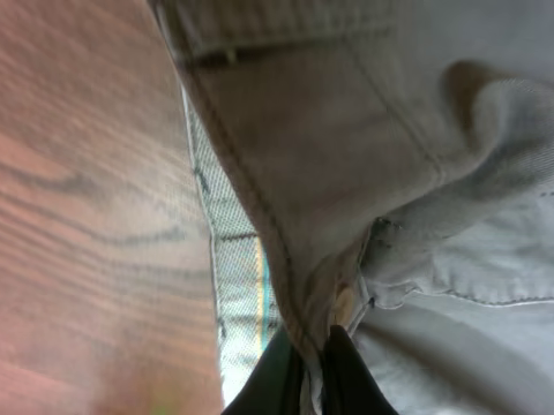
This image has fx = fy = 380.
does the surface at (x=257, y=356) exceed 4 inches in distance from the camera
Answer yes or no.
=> yes
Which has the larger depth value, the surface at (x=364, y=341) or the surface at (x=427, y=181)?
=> the surface at (x=364, y=341)
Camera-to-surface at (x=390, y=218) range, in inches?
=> 5.4 inches
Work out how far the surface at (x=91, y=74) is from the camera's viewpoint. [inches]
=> 4.8 inches
